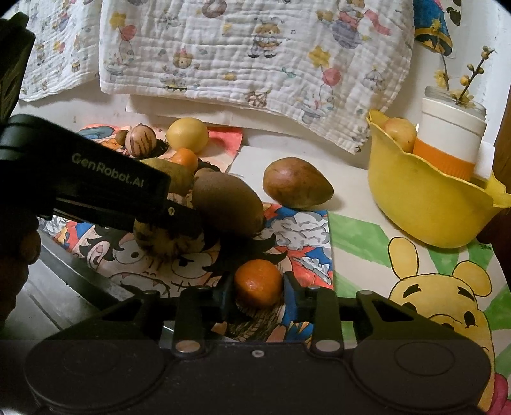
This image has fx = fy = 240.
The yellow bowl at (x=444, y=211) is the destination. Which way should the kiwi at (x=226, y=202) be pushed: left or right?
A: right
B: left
A: right
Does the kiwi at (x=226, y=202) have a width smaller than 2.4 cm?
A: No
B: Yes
A: No
